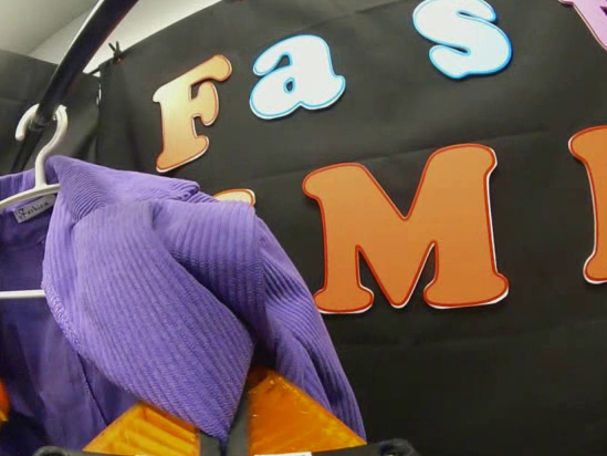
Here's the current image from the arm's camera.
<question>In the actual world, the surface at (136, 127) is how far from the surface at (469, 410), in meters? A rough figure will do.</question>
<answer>About 1.29 meters, straight-line.</answer>
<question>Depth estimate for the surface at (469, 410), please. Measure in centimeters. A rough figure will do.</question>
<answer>Close to 55 centimeters.</answer>
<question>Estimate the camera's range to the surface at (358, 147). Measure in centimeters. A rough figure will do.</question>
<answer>It's roughly 70 centimeters from the lens.</answer>
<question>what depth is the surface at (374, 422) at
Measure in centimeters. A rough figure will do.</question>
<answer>Estimated at 63 centimeters.</answer>
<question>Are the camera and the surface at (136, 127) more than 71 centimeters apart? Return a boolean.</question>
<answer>True</answer>
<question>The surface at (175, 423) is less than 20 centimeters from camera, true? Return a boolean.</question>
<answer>True</answer>
